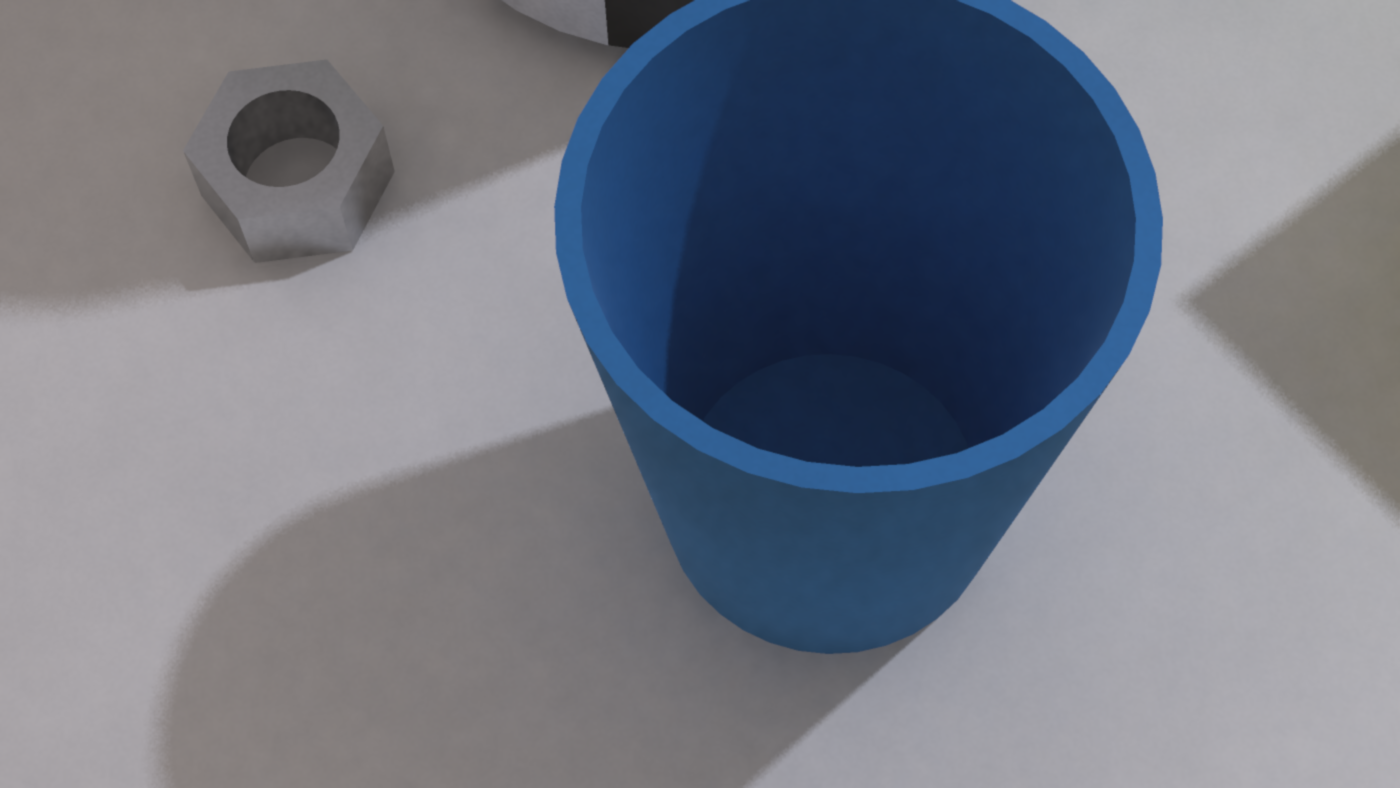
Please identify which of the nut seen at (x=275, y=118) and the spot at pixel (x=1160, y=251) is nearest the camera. spot at pixel (x=1160, y=251)
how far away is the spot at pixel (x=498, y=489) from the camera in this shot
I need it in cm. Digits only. 33.6
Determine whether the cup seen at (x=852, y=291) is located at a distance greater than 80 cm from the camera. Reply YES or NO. NO
